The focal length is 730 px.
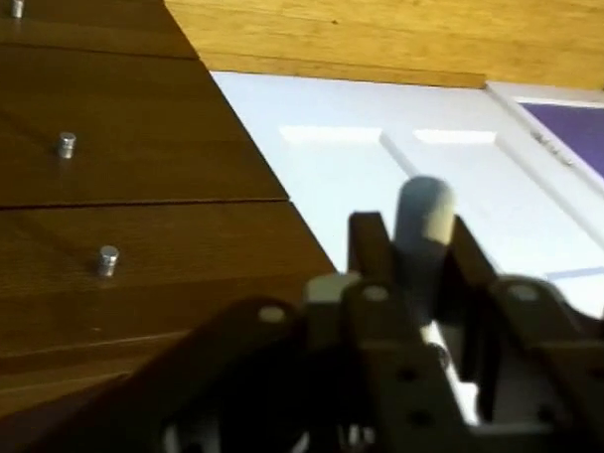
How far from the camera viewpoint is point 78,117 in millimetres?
596

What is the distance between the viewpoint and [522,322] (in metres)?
0.121

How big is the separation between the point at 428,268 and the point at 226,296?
35.5 cm

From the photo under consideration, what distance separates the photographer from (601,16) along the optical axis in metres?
2.123

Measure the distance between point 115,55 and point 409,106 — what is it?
127.1cm

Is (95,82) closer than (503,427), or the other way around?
(503,427)

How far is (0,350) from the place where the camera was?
40.5 centimetres

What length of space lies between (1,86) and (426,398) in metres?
0.583

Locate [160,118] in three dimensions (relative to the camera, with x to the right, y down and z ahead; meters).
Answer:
(-0.125, -0.096, 0.636)

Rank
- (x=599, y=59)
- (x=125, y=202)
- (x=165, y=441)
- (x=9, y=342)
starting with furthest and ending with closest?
(x=599, y=59)
(x=125, y=202)
(x=9, y=342)
(x=165, y=441)

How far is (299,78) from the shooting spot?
5.870 feet

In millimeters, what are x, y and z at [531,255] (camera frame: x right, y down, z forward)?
(478, 60, 1545)

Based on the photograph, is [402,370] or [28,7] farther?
[28,7]

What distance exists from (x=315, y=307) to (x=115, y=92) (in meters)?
0.554

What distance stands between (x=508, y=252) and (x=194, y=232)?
3.627 feet

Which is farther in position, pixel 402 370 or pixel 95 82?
pixel 95 82

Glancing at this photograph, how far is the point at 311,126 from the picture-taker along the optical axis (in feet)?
5.348

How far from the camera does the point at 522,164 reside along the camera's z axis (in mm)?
1856

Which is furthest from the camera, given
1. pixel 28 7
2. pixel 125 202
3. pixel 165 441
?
pixel 28 7

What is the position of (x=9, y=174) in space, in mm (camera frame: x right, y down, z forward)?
(-210, -38, 515)

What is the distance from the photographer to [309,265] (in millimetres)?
550

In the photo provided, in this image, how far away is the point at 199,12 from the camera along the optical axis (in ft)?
5.106

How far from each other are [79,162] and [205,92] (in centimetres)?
18.0
